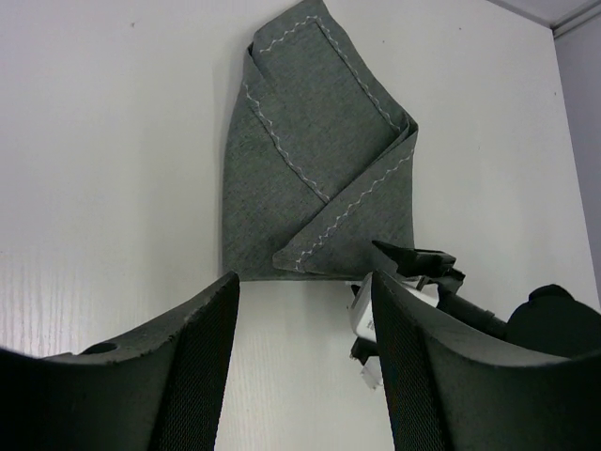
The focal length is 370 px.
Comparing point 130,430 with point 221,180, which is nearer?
point 130,430

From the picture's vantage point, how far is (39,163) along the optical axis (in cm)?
29.5

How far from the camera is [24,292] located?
10.98 inches

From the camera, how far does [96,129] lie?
12.53 inches

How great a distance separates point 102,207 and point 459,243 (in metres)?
0.443

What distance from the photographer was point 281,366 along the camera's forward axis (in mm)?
367

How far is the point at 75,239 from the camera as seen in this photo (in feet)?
0.984

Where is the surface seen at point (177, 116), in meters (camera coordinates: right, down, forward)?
(-0.124, -0.108, 0.353)

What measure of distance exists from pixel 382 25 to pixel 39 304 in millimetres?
515

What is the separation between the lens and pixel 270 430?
1.159 feet

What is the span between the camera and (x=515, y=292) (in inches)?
22.07

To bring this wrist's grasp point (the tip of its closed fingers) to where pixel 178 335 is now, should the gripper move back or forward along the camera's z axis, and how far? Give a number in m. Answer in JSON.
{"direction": "back", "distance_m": 0.067}

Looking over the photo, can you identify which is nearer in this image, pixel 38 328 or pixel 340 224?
pixel 38 328

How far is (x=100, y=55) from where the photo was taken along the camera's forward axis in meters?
0.328

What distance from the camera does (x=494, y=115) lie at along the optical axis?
0.602 m

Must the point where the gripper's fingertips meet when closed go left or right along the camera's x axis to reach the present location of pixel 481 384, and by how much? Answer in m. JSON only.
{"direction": "right", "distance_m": 0.027}

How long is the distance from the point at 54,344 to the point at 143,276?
0.081 meters

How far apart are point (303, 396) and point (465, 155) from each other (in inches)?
16.16

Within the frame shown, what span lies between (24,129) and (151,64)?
123mm

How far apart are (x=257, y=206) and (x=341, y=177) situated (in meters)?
0.116

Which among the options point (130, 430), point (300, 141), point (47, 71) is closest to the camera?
point (130, 430)

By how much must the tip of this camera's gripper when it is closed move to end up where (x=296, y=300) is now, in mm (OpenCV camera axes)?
(-8, 57, 237)

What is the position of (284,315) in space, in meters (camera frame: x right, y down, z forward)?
(-0.022, 0.090, 0.377)

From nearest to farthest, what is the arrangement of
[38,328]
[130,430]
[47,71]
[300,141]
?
1. [130,430]
2. [38,328]
3. [47,71]
4. [300,141]

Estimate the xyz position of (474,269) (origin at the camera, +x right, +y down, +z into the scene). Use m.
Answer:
(0.242, 0.059, 0.525)

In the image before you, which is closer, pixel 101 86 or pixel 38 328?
pixel 38 328

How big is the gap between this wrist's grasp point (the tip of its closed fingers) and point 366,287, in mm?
116
